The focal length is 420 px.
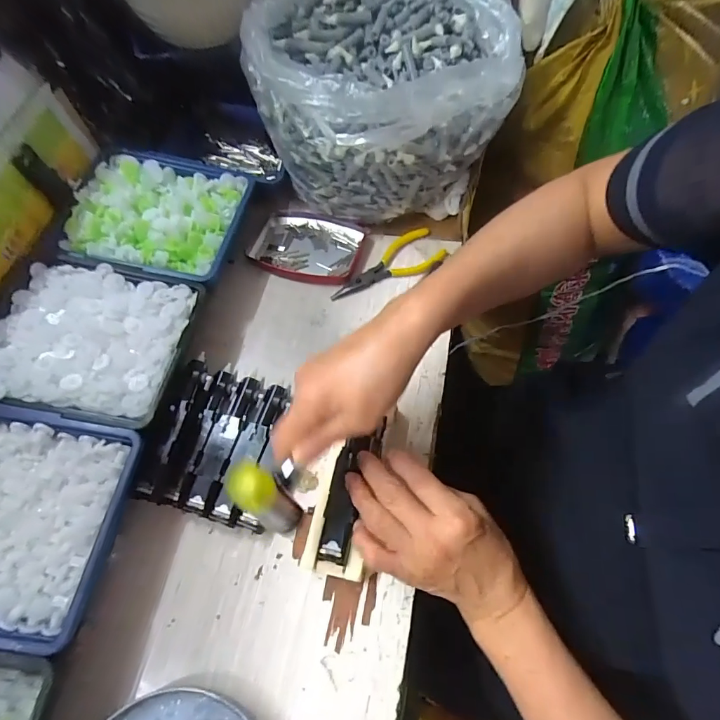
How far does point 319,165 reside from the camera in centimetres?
41.4

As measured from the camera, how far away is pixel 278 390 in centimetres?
37.8

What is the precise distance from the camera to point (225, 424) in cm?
36.5

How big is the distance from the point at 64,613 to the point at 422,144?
1.466 ft

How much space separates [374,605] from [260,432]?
0.158m

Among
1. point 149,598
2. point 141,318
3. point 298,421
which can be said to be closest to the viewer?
point 298,421

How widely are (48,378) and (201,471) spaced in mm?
141

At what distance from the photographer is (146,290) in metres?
0.380

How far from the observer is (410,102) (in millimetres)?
344

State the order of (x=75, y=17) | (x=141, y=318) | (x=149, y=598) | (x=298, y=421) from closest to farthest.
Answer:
(x=298, y=421)
(x=149, y=598)
(x=141, y=318)
(x=75, y=17)

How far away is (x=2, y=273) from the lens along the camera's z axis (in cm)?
37.5

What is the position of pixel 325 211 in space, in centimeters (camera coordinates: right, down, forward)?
(-3.8, -16.3, 46.3)

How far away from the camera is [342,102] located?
0.341 metres

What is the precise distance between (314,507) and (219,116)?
46.1 cm

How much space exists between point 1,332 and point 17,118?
0.602 ft

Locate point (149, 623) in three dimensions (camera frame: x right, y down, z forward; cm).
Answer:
(-15.6, 19.6, 31.4)

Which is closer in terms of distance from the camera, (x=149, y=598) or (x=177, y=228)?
(x=149, y=598)

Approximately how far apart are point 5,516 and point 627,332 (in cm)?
92.6

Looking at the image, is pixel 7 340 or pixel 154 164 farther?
pixel 154 164

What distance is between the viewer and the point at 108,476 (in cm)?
31.1

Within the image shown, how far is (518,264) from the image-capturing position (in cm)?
29.5

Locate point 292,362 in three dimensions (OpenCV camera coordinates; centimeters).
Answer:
(-6.6, 0.2, 41.2)

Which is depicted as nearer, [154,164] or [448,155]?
[448,155]
